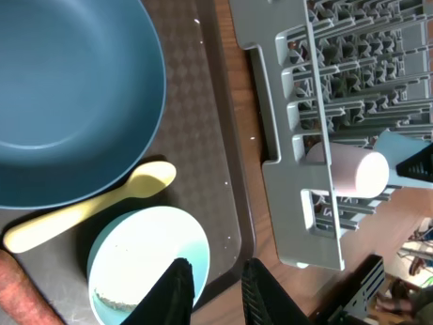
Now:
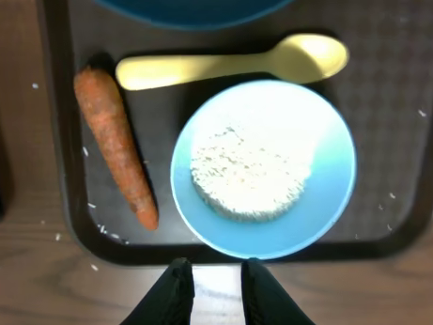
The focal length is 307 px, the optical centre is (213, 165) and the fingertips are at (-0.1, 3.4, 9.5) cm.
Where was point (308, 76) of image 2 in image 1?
[156, 189]
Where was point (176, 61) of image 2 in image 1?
[57, 215]
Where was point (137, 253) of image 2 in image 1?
out of view
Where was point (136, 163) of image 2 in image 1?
[47, 308]
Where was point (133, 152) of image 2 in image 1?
[42, 301]
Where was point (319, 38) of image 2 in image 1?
[156, 163]
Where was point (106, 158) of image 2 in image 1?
[20, 319]
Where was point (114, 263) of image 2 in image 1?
out of view
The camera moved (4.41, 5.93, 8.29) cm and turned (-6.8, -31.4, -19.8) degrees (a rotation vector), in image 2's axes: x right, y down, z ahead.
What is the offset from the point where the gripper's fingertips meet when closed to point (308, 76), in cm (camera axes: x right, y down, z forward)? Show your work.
In image 1: (156, 189)
Lens distortion: small
With the camera's turn undone = (156, 189) rotated by (6.8, 31.4, 19.8) degrees = (328, 161)
Disparity in y = 161 − 76 = 85 px
Pixels from centre = 161 − 165 = -4 px
Depth = (focal length × move down − pixels from centre × move ahead) ÷ disparity = (307 × 5.93 − (-4) × 8.29) ÷ 85 = (1820.51 − (-33.16)) ÷ 85 = 1853.67 ÷ 85 = 21.8 cm
Right of the camera = (x − centre x) × depth ÷ focal length = (308 − 213) × 21.8 ÷ 307 = 6.7 cm
Down from the camera = (y − centre y) × depth ÷ focal length = (76 − 165) × 21.8 ÷ 307 = -6.3 cm
Offset = (right, down, depth) − fingertips = (6.7, -6.3, 21.8) − (-0.1, 3.4, 9.5) = (6.8, -9.7, 12.3) cm
Is that point where the fingertips would close? no
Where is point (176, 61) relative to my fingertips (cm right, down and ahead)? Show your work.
In image 1: (57, 215)
Lens distortion: small
With the camera's turn undone = (57, 215) rotated by (6.8, 31.4, 19.8) degrees = (234, 153)
Disparity in y = 153 − 61 = 92 px
Pixels from centre = 153 − 165 = -12 px
Depth = (focal length × move down − pixels from centre × move ahead) ÷ disparity = (307 × 5.93 − (-12) × 8.29) ÷ 92 = (1820.51 − (-99.48)) ÷ 92 = 1919.99 ÷ 92 = 20.9 cm
Right of the camera = (x − centre x) × depth ÷ focal length = (176 − 213) × 20.9 ÷ 307 = -2.5 cm
Down from the camera = (y − centre y) × depth ÷ focal length = (61 − 165) × 20.9 ÷ 307 = -7.1 cm
Offset = (right, down, depth) − fingertips = (-2.5, -7.1, 20.9) − (-0.1, 3.4, 9.5) = (-2.4, -10.5, 11.4) cm
Is that point where the fingertips would close? no
